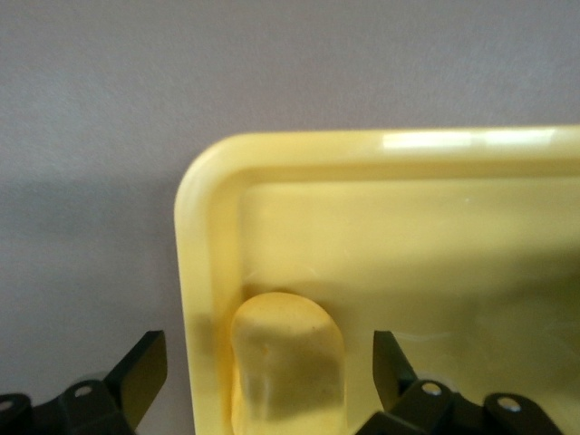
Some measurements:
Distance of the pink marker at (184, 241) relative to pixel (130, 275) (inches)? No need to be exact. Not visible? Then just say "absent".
absent
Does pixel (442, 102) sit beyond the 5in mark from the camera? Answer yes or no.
Yes
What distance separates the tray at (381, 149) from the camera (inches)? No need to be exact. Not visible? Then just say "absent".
~6in
